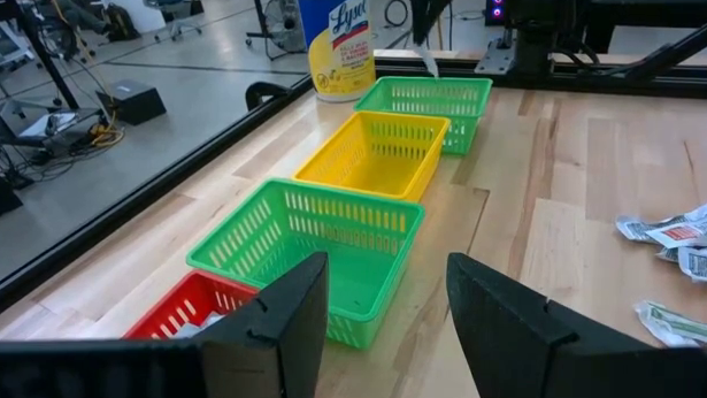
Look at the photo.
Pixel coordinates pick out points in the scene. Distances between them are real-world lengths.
the point at <397, 278> to the point at <609, 230> dist: 20.0cm
depth to the point at <120, 235>: 40.0cm
real distance the point at <701, 243> to the point at <196, 73>: 417.9cm
direct distance the point at <120, 235>–the point at <576, 246>: 44.9cm
more remote of the point at <576, 246> and the point at <196, 73>: the point at <196, 73>
